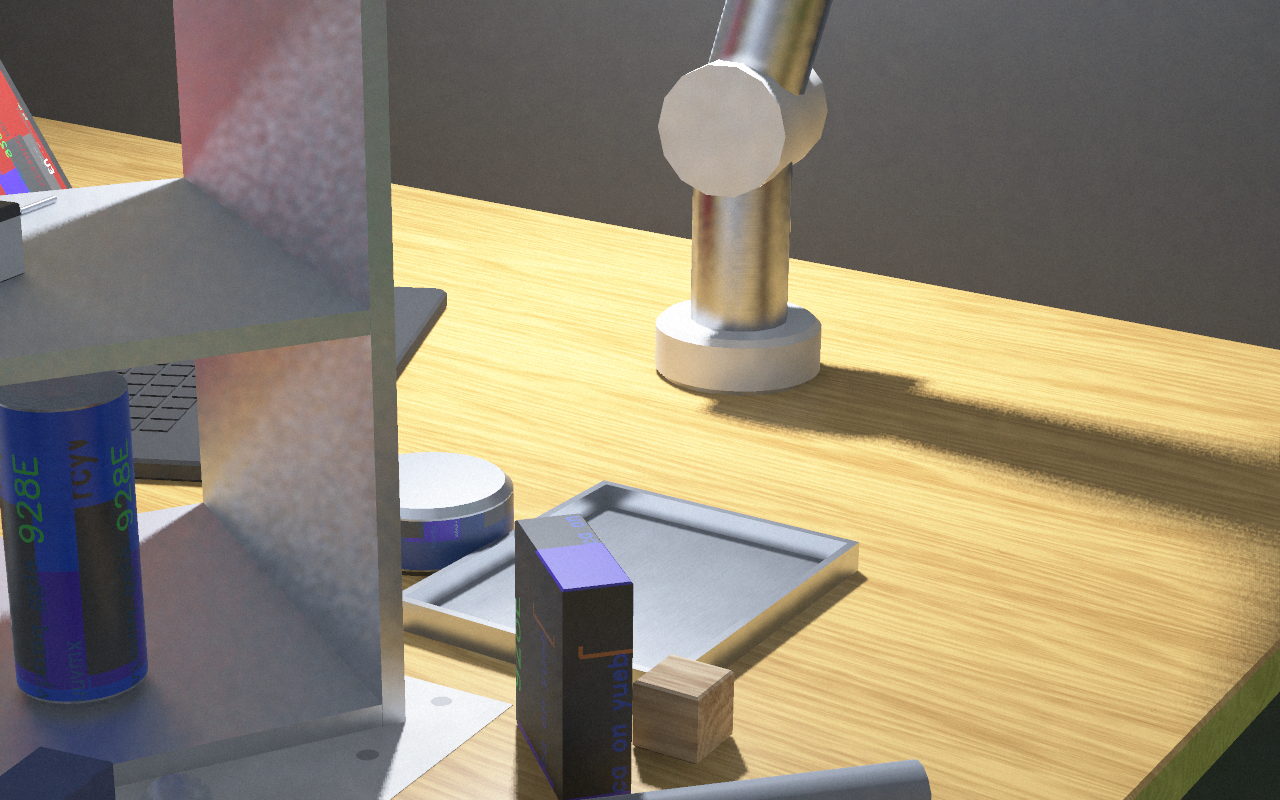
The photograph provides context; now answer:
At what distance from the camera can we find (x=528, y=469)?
3.755ft

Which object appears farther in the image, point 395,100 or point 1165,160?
point 395,100

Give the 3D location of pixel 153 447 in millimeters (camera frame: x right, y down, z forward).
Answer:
(-264, 26, 1136)

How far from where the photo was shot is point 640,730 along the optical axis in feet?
2.771

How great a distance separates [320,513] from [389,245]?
150 millimetres

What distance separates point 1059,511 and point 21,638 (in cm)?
53.3

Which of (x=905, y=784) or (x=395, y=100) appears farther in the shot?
(x=395, y=100)

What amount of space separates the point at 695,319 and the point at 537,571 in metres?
0.500

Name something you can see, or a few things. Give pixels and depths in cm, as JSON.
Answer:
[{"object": "block", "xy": [683, 708], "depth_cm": 83.0}, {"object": "box", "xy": [574, 656], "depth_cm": 78.3}]

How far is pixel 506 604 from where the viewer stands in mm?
971

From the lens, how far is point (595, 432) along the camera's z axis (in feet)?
3.943

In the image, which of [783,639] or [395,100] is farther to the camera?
[395,100]

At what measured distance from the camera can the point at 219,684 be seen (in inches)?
34.44

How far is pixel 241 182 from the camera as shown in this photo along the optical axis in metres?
0.928

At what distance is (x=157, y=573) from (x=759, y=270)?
43.8cm

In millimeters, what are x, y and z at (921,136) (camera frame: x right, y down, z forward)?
(198, -186, 1477)

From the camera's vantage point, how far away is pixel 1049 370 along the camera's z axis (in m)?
1.320

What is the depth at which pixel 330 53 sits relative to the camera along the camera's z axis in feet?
2.631
